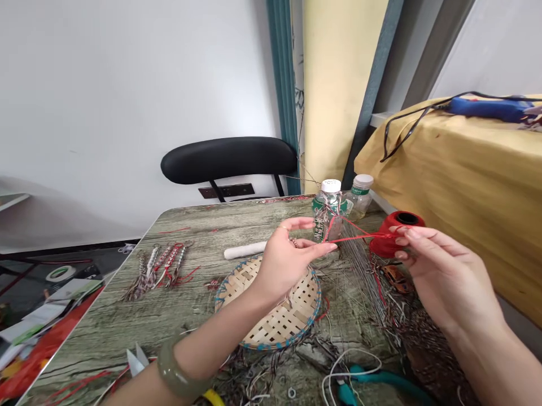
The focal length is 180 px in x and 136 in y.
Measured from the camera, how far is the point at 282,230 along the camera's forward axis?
227 mm

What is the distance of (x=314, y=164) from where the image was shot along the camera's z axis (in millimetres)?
503

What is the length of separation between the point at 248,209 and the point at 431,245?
479 mm

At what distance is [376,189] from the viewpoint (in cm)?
38.9

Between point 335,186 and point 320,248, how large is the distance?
0.138 metres

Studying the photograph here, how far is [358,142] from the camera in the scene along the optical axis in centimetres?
44.0

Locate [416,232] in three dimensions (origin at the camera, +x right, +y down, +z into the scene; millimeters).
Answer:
(147, 40, 166)

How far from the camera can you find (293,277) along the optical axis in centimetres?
18.3

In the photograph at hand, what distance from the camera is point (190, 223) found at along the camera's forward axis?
0.560 metres

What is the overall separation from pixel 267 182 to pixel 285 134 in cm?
34.6

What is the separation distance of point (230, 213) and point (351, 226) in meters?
0.362

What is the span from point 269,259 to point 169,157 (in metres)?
0.625

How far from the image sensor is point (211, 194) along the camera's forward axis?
0.956m

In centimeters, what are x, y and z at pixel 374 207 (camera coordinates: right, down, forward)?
(31.7, 1.9, 51.6)

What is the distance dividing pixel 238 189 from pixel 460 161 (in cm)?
83.8

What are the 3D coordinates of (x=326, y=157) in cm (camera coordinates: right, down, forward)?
(15.4, -16.8, 48.1)

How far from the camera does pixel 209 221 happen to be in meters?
0.556

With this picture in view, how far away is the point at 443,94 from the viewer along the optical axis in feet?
0.897
